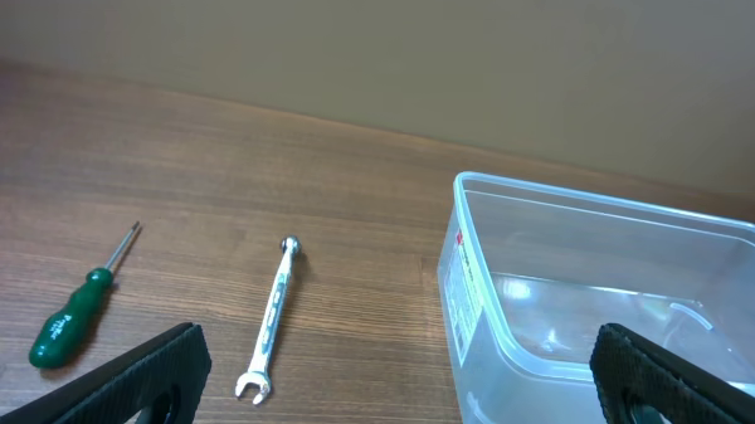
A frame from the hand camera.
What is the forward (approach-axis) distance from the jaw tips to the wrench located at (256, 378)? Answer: 10.2 cm
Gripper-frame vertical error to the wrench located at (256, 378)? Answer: 13.4 cm down
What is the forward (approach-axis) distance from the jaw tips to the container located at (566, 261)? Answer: 24.6 cm
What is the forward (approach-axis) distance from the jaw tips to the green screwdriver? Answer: 10.7 cm
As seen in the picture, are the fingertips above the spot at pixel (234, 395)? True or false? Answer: true
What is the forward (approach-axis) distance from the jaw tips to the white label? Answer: 15.1 cm
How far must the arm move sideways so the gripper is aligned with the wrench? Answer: 8.9 cm to the left
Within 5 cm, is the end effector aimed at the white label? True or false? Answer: false
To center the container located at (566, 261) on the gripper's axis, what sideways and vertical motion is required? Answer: 15.2 cm to the right, 14.8 cm down
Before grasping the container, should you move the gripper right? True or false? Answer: true
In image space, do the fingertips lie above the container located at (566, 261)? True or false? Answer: false
